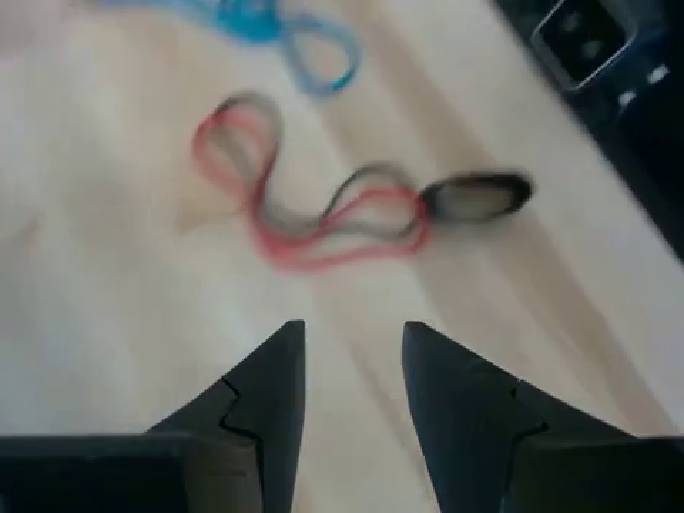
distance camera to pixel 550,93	0.279 meters
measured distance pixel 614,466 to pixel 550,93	0.280 meters
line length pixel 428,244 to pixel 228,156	0.107 meters
